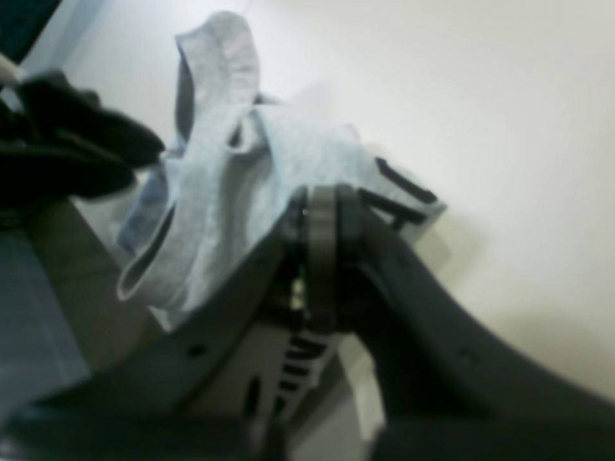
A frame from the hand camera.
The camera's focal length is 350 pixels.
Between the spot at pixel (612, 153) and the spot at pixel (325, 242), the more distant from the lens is the spot at pixel (612, 153).
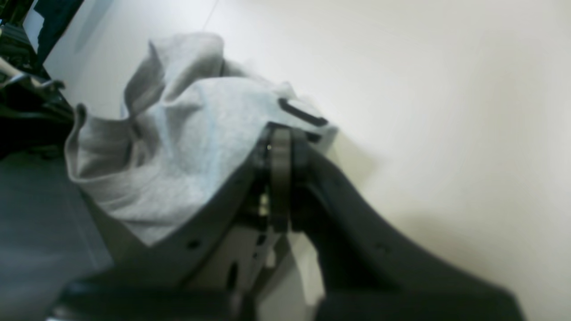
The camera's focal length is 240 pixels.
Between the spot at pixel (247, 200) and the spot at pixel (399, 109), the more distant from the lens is the spot at pixel (399, 109).
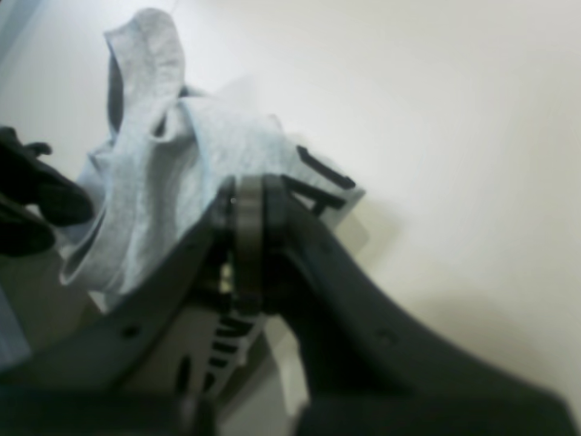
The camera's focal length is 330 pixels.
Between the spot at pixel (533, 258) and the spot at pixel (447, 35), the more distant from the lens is the spot at pixel (447, 35).
